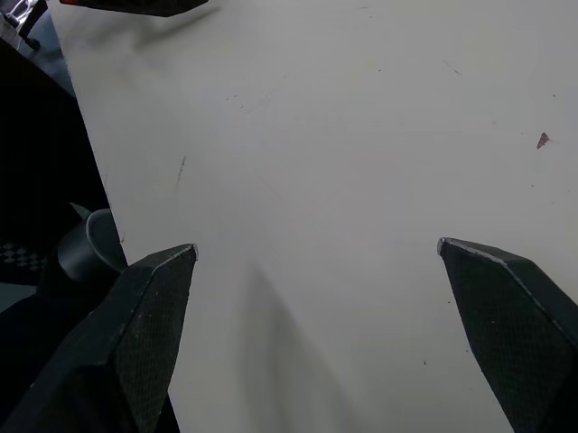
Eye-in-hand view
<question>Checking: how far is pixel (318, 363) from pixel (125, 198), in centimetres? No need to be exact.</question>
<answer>13 cm</answer>
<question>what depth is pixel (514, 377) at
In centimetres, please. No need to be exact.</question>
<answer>7 cm or so.</answer>
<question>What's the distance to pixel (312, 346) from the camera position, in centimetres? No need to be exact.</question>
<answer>That's 12 cm.</answer>
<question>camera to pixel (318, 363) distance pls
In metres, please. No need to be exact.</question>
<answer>Its depth is about 0.12 m.</answer>
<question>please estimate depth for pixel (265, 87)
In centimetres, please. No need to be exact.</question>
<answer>Somewhere near 19 cm.</answer>
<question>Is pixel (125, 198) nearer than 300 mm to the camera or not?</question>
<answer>yep</answer>
